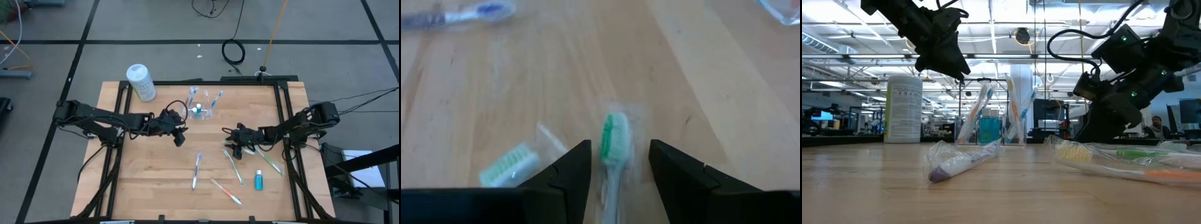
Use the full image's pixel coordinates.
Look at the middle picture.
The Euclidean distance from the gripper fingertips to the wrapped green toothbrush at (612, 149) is 0.8 centimeters.
